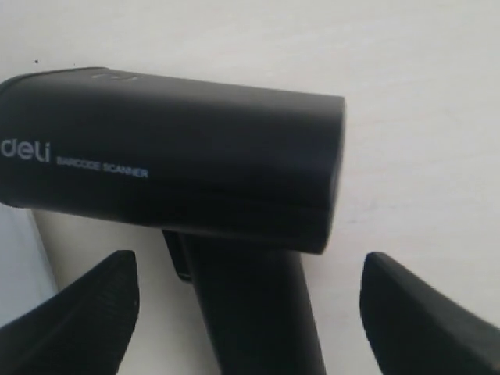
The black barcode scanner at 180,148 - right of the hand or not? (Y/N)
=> N
